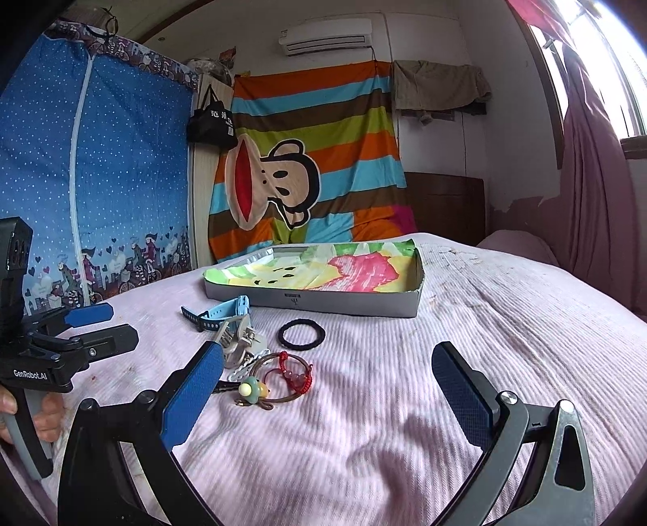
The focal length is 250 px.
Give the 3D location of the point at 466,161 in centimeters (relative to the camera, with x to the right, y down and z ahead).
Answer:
(105.1, -82.7, 150.0)

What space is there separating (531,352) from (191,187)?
5.346 ft

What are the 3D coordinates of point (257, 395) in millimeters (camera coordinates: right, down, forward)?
(-58, 106, 190)

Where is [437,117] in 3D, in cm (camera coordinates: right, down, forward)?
(85.4, -117.8, 147.7)

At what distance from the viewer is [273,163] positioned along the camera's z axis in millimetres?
1595

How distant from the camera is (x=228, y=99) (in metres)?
1.42

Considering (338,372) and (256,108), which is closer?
(338,372)

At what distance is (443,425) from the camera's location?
0.446ft

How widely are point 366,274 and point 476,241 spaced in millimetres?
1533

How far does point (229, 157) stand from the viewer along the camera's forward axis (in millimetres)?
1490

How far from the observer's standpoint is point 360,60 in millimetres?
1491

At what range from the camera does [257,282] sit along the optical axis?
1.534 ft

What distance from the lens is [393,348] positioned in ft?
0.77

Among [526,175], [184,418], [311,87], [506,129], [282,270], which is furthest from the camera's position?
[311,87]

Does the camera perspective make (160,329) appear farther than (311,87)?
No

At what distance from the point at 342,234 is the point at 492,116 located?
1457 millimetres

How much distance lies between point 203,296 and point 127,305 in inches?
5.51

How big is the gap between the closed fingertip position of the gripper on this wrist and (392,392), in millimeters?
101

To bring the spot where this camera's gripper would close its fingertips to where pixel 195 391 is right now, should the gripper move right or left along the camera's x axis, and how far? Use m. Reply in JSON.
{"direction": "left", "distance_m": 0.050}

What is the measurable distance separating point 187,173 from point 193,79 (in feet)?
2.15

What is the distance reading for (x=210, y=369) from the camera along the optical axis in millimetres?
93

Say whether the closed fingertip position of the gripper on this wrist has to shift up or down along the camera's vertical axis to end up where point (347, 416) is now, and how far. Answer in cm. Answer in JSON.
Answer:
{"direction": "down", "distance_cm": 7.9}

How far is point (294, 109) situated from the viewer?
156.9 cm

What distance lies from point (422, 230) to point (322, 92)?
1295 millimetres

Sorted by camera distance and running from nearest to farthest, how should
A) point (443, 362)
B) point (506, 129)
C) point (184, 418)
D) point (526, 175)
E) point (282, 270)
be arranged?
point (184, 418) → point (443, 362) → point (282, 270) → point (526, 175) → point (506, 129)

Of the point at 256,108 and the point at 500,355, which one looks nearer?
the point at 500,355

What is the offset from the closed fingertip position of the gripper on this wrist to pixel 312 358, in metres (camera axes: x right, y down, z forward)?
(-0.014, 0.051, 0.113)
